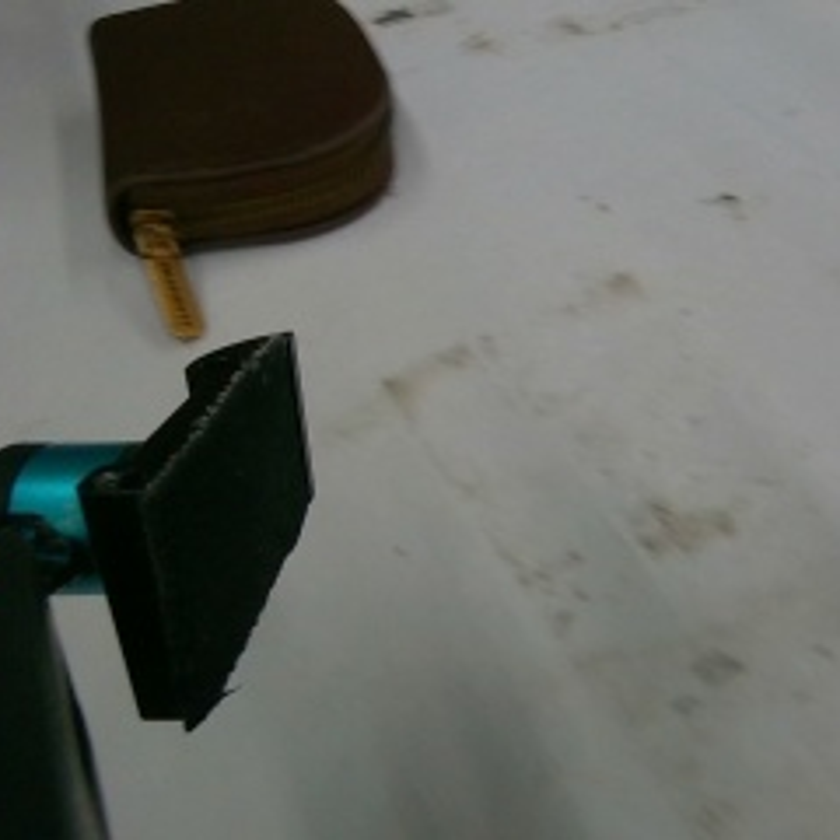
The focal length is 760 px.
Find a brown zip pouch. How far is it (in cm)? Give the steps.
Pixel: (243, 92)
Edges: (107, 177), (390, 151)
Span in the image = sqrt((390 - 107)^2 + (177 - 151)^2) = 284 px
True span ≈ 7.7 cm
Depth = focal length * true span / span in the image = 760 * 7.7 / 284 = 20.6 cm
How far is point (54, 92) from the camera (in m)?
0.277
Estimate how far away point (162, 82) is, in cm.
22.6
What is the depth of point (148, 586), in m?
0.071
